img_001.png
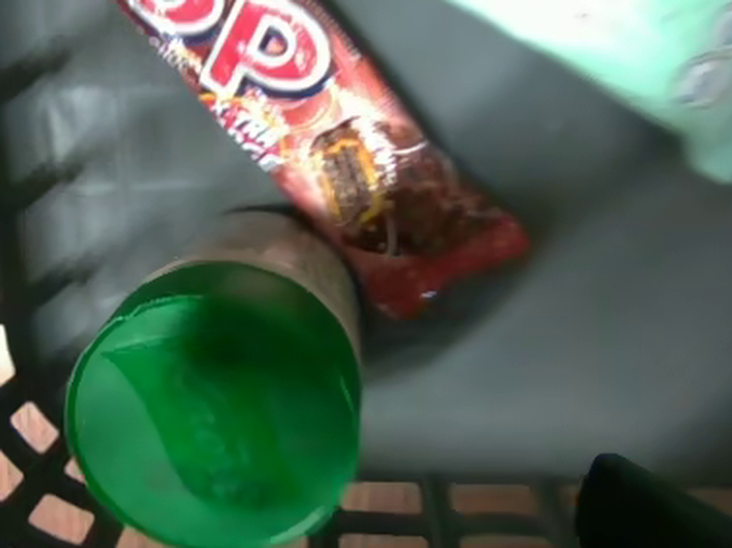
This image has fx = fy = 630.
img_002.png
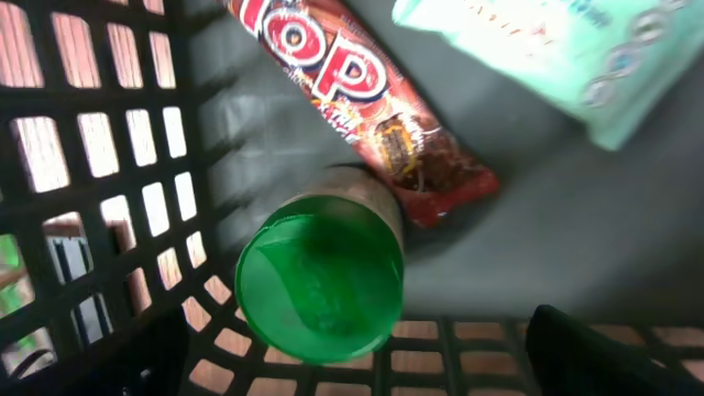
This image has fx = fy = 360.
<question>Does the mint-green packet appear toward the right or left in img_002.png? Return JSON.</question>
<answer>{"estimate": "right"}</answer>
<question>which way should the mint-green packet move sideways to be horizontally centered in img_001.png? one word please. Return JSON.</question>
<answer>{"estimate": "left"}</answer>
